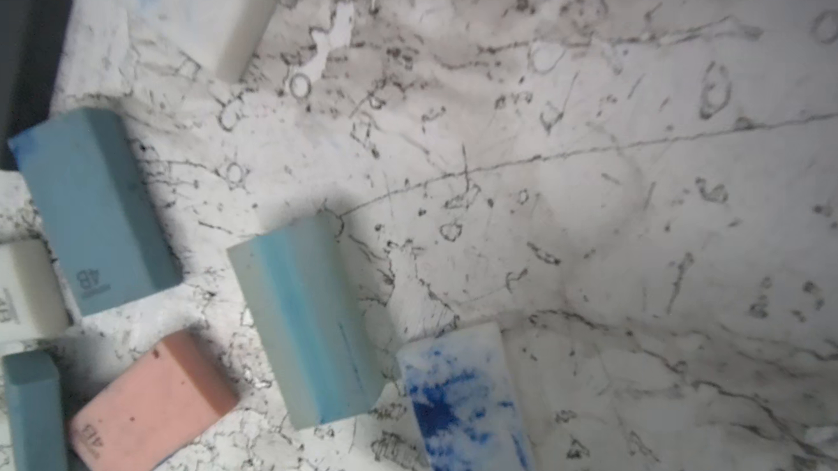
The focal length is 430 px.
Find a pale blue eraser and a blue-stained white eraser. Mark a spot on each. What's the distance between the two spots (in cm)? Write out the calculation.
Pale blue eraser: at (307, 324), depth ≈ 10.0 cm
Blue-stained white eraser: at (470, 423), depth ≈ 10.4 cm
Offset across the image ≈ 4.4 cm
Depth offset = 10.4 − 10.0 = 0.4 cm
Total distance = √(offset across the image² + depth offset²) = √(4.4² + 0.4²) = 4.4 cm
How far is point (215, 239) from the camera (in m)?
0.115
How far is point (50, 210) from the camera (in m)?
0.109
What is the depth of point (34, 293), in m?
0.117
